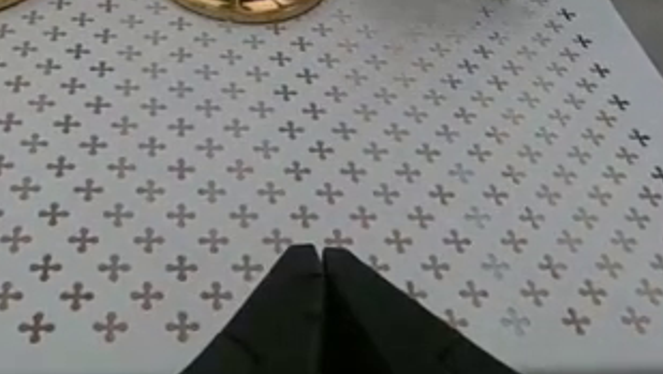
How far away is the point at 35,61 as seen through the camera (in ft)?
0.662

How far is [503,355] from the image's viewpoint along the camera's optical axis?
170mm

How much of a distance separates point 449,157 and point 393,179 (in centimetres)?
2.1

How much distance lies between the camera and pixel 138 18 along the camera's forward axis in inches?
8.80

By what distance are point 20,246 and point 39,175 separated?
0.023 m

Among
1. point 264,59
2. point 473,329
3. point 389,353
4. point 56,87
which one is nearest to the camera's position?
point 389,353

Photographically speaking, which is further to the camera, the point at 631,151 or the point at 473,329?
the point at 631,151

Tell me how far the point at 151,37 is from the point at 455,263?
0.384 ft

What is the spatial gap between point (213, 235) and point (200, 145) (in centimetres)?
3.1

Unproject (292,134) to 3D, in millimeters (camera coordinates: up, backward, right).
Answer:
(15, -203, -12)

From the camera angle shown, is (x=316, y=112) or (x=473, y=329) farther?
(x=316, y=112)

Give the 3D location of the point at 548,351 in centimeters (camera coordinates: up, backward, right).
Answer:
(-3.9, -17.3, 5.1)

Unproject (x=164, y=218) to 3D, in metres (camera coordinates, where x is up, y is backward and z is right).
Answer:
(-0.008, -0.175, -0.043)

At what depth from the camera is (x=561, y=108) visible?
0.234m

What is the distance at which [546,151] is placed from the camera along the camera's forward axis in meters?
0.219

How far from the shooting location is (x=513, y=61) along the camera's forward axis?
246 millimetres

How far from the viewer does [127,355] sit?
0.149 meters

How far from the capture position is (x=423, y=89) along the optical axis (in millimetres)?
227

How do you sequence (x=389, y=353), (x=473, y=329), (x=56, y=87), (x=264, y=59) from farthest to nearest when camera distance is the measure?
(x=264, y=59) → (x=56, y=87) → (x=473, y=329) → (x=389, y=353)

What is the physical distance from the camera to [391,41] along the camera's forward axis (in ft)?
0.787

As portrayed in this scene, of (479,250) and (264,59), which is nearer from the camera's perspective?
(479,250)

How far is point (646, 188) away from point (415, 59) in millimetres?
80

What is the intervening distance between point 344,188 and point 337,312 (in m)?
0.110
